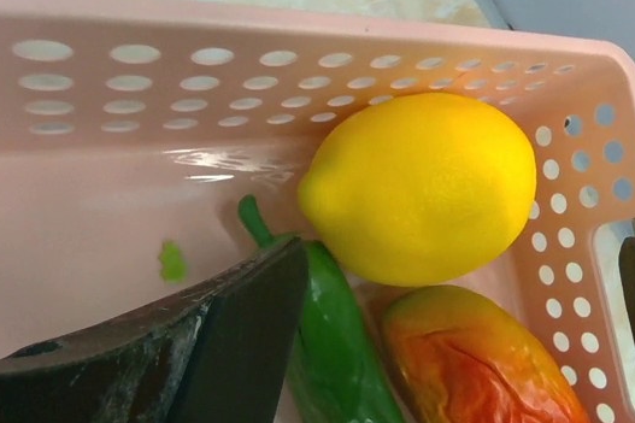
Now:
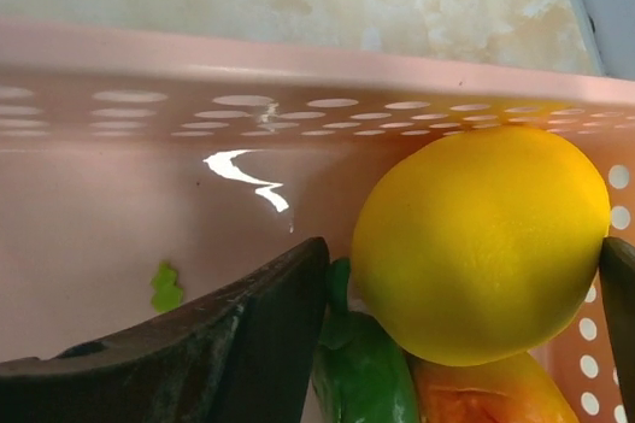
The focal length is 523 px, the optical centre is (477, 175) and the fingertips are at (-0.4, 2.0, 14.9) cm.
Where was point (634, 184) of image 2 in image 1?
[556, 139]
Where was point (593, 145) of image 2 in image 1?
[518, 113]
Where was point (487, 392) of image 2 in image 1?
[450, 329]
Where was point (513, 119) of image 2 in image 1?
[433, 85]
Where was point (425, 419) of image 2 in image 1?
[404, 366]
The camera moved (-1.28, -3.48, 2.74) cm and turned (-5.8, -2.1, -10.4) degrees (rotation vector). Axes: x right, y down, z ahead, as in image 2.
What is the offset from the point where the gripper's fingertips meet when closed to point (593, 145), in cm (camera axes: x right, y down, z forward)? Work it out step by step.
Same point in image 1: (518, 113)
Lens distortion: small
Corrected for the turn = (518, 113) rotated by (5.8, 2.1, 10.4) degrees = (554, 69)
Shift in y = 69 - 145 = -76 px
Pixels from centre = 69 - 175 = -106 px
Depth = (focal length × move down - pixels from centre × move ahead) / shift = (523 × (-3.48) - (-106) × 2.74) / (-76) = (-1820.04 - (-290.44)) / (-76) = -1529.6 / (-76) = 20.1 cm
Right of the camera = (x - centre x) × depth / focal length = (593 - 477) × 20.1 / 523 = 4.5 cm
Down from the camera = (y - centre y) × depth / focal length = (145 - 175) × 20.1 / 523 = -1.2 cm
Offset = (right, down, depth) - fingertips = (4.5, -1.2, 20.1) - (-0.4, 2.0, 14.9) = (4.9, -3.2, 5.2) cm
Is that point where the fingertips would close? no
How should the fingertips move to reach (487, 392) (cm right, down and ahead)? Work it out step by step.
Same point in image 1: (450, 329)
Lens distortion: small
Corrected for the turn = (450, 329) rotated by (5.8, 2.1, 10.4) degrees = (448, 268)
Shift in y = 268 - 392 = -124 px
Pixels from centre = 268 - 175 = 93 px
Depth = (focal length × move down - pixels from centre × move ahead) / shift = (523 × (-3.48) - 93 × 2.74) / (-124) = (-1820.04 - 254.82) / (-124) = -2074.86 / (-124) = 16.7 cm
Right of the camera = (x - centre x) × depth / focal length = (487 - 477) × 16.7 / 523 = 0.3 cm
Down from the camera = (y - centre y) × depth / focal length = (392 - 175) × 16.7 / 523 = 6.9 cm
Offset = (right, down, depth) - fingertips = (0.3, 6.9, 16.7) - (-0.4, 2.0, 14.9) = (0.7, 4.9, 1.8) cm
Is that point where the fingertips would close? no
